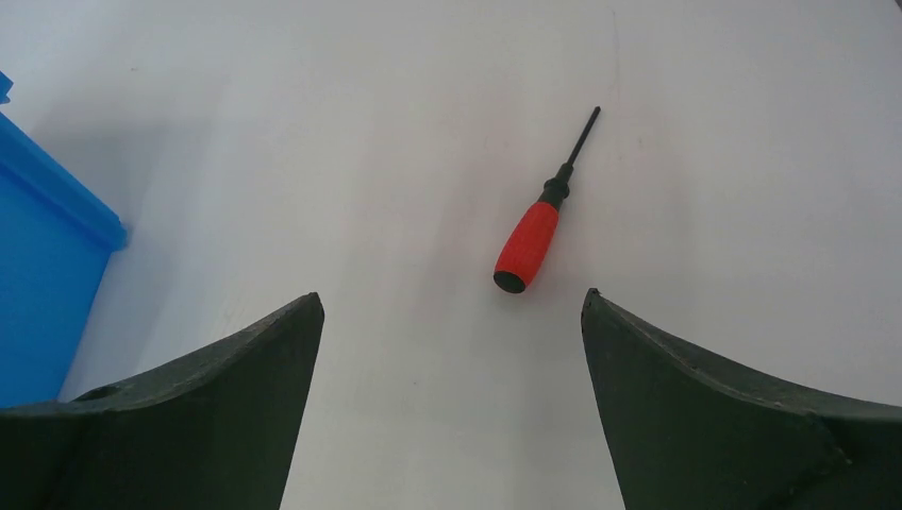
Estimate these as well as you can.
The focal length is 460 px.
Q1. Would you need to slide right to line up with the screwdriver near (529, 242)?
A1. Yes.

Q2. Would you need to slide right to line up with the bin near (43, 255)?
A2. No.

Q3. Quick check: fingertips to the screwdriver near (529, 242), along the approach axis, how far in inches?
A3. Approx. 3.2 inches.

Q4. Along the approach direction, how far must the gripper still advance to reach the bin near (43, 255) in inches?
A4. Approx. 3.0 inches.

